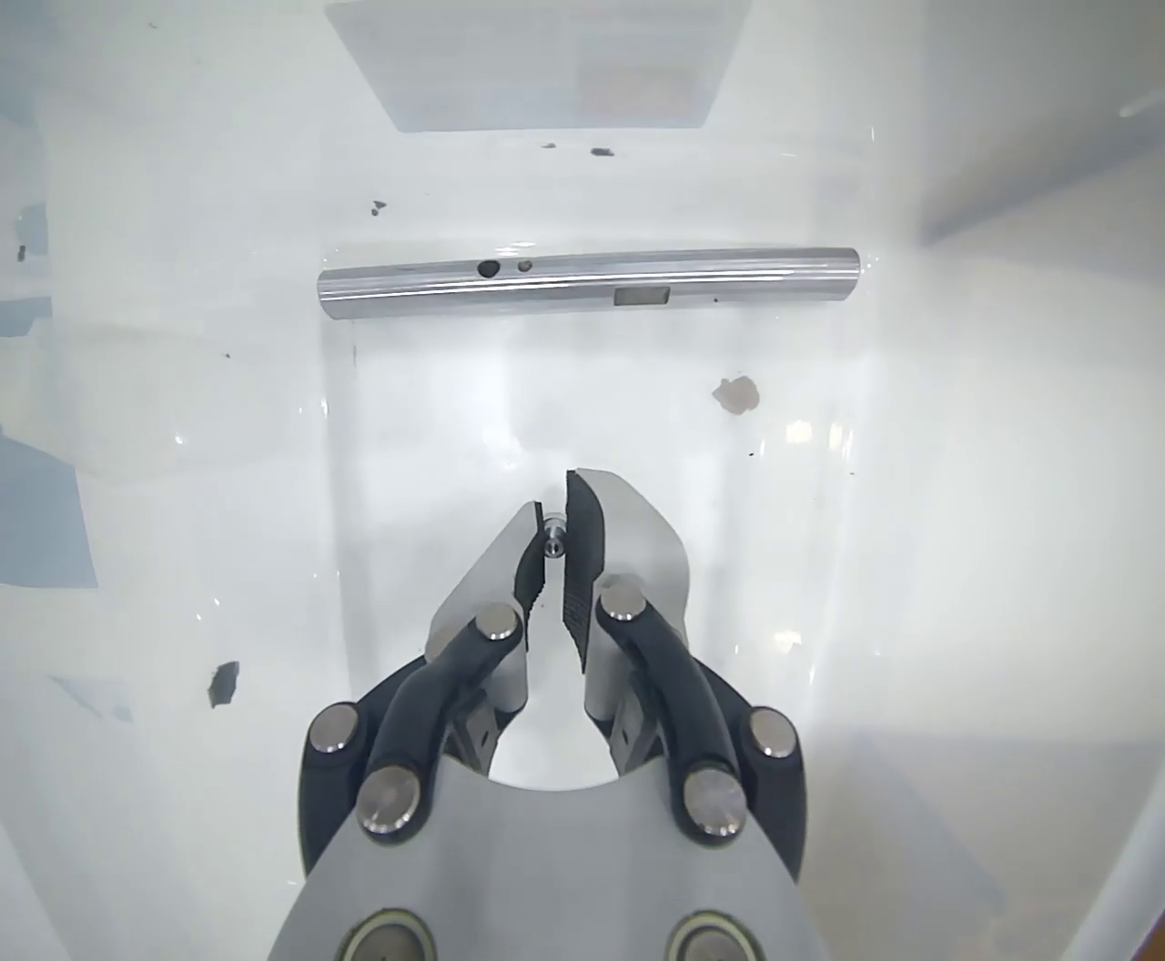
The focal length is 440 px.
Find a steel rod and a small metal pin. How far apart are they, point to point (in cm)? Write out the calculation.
Steel rod: pixel (587, 282), depth ≈ 13.1 cm
Small metal pin: pixel (552, 539), depth ≈ 12.0 cm
Difference across the image ≈ 7.6 cm
Depth difference = 13.1 - 12.0 = 1.1 cm
Straight-line distance = √(difference across the image² + depth difference²) = √(7.6² + 1.1²) = 7.7 cm
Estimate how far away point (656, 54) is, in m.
0.13
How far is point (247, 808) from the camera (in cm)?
17.6
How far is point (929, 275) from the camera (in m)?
0.14
